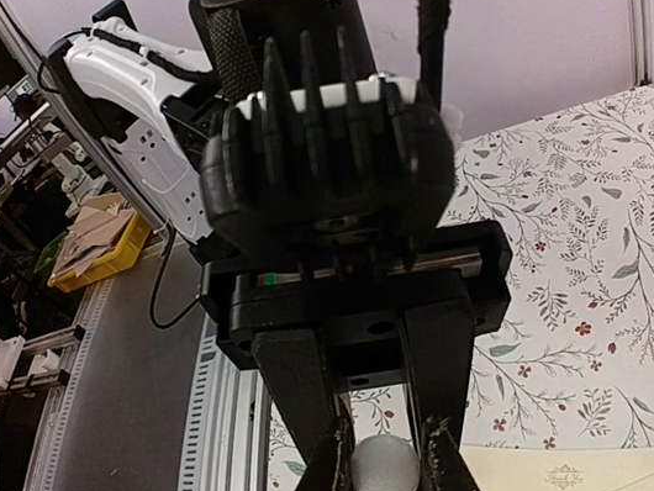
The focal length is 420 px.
How far does the hand have to reach forward to get level with the envelope located at <520, 481>?
[1] 125 millimeters
[2] 192 millimeters
[3] 81 millimeters
[4] 297 millimeters
-> 1
I'm aiming for the envelope located at <520, 481>: left or right from here?
[1] right
[2] left
-> 1
Hand frame: the envelope located at <520, 481>'s up/down offset from the tool axis?
[1] 271 millimeters up
[2] 271 millimeters down
-> 2
